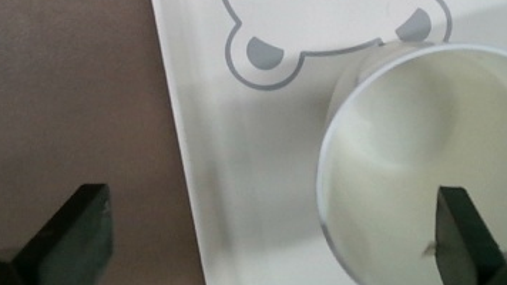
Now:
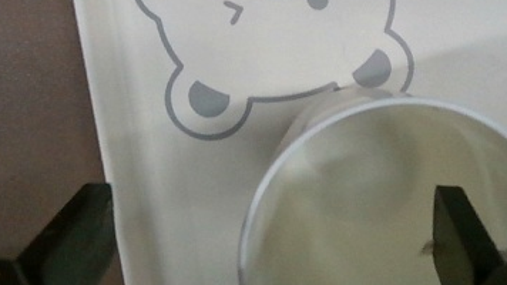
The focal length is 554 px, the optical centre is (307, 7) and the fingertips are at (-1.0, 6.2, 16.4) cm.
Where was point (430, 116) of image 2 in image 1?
[471, 61]
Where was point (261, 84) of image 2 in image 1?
[312, 40]
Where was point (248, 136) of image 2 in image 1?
[301, 85]
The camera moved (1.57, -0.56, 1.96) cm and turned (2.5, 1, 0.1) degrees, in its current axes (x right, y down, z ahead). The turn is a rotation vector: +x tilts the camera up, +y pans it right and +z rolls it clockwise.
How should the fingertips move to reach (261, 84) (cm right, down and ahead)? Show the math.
Match in image 1: (312, 40)
Lens distortion: small
Without the rotation = (312, 40) rotated by (-2.5, -1, -0.1) degrees = (302, 64)
Parallax in x = 302 − 261 = 41 px
Pixels from centre = 302 − 307 = -5 px
Depth = (focal length × move right − pixels from centre × move ahead) / parallax = (554 × 1.57 − (-5) × 1.96) / 41 = (869.78 − (-9.8)) / 41 = 879.58 / 41 = 21.5 cm
Right of the camera = (x − centre x) × depth / focal length = (261 − 307) × 21.5 / 554 = -1.8 cm
Down from the camera = (y − centre y) × depth / focal length = (84 − 7) × 21.5 / 554 = 3.0 cm
From the fingertips = (right, down, depth) − fingertips = (-1.8, 3.0, 21.5) − (-1.0, 6.2, 16.4) = (-0.8, -3.2, 5.1) cm
Between the fingers? no
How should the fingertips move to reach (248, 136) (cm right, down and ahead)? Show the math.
Match in image 1: (301, 85)
Lens distortion: small
Without the rotation = (301, 85) rotated by (-2.5, -1, -0.1) degrees = (291, 110)
Parallax in x = 291 − 248 = 43 px
Pixels from centre = 291 − 307 = -16 px
Depth = (focal length × move right − pixels from centre × move ahead) / parallax = (554 × 1.57 − (-16) × 1.96) / 43 = (869.78 − (-31.36)) / 43 = 901.14 / 43 = 21.0 cm
Right of the camera = (x − centre x) × depth / focal length = (248 − 307) × 21.0 / 554 = -2.2 cm
Down from the camera = (y − centre y) × depth / focal length = (136 − 7) × 21.0 / 554 = 4.9 cm
From the fingertips = (right, down, depth) − fingertips = (-2.2, 4.9, 21.0) − (-1.0, 6.2, 16.4) = (-1.2, -1.3, 4.6) cm
Between the fingers? no
